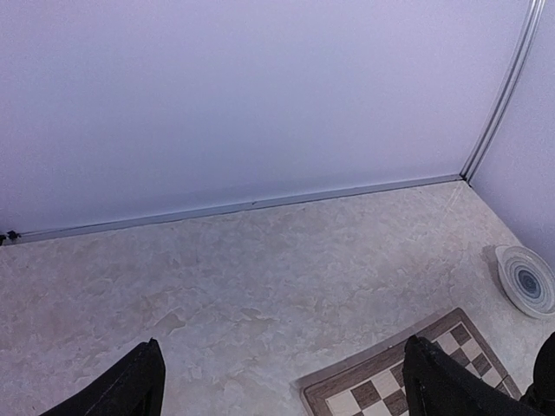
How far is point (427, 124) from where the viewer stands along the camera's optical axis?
0.62 meters

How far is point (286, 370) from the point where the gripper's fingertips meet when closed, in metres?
0.30

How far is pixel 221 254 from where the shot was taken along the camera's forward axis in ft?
1.56

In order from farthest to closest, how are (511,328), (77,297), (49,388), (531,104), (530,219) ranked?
(530,219)
(531,104)
(511,328)
(77,297)
(49,388)

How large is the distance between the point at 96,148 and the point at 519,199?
3.160ft

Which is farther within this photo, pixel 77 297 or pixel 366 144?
pixel 366 144

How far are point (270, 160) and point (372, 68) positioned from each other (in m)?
0.25

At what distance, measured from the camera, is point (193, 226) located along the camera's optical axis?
1.676 ft

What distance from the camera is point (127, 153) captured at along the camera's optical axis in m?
0.45

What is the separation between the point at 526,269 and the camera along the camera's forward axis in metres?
0.51

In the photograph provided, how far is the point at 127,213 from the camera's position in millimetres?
525

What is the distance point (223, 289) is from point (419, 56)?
0.53 metres

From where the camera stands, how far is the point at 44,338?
12.49 inches

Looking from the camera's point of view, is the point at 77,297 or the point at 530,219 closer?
the point at 77,297

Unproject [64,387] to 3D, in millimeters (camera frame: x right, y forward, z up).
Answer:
(-273, 276, -229)

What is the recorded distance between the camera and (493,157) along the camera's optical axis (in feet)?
2.33

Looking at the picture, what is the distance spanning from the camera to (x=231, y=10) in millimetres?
350

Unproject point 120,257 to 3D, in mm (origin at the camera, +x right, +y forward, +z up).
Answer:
(-252, 443, -79)

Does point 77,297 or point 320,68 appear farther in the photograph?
point 320,68

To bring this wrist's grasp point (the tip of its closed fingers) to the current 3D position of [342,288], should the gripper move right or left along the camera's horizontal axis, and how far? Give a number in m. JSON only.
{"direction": "right", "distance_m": 0.096}

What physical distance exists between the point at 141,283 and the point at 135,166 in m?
0.19

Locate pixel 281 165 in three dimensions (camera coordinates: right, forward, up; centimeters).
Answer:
(0.5, 57.1, 8.2)

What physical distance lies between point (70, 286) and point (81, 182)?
175mm

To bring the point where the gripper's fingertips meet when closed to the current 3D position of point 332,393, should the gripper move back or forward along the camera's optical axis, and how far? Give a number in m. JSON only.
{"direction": "forward", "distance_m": 0.216}

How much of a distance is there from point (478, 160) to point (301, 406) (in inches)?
31.39

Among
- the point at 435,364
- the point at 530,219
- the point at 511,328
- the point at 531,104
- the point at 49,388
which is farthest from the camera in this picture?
the point at 530,219

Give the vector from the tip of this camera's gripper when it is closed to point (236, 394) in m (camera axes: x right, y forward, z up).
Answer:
(-0.052, 0.225, -0.172)
